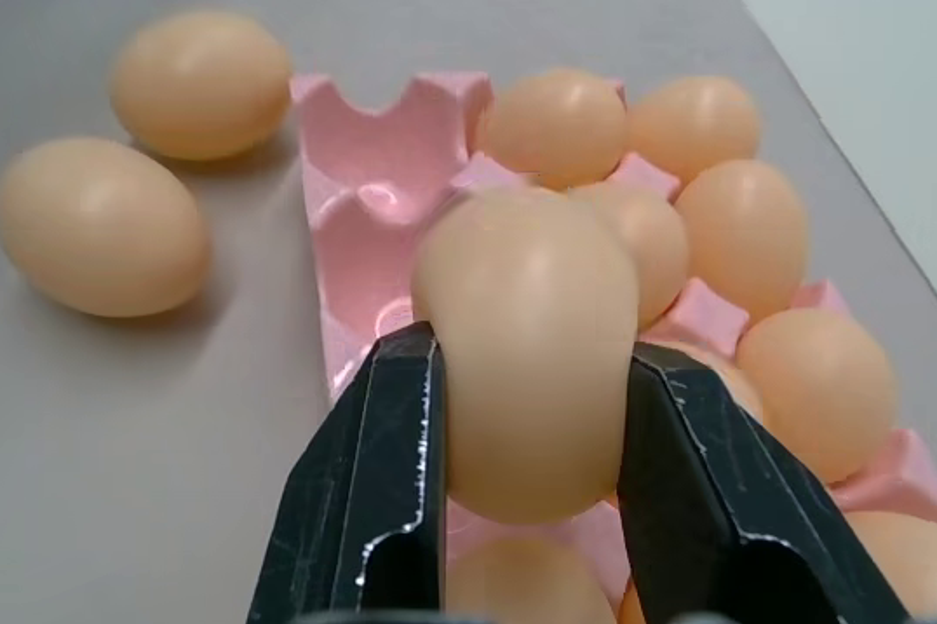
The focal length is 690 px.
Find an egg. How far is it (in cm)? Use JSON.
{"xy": [98, 225], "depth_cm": 15.2}
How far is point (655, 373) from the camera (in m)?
0.080
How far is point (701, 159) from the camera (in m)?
0.204
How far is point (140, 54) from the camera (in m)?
0.184
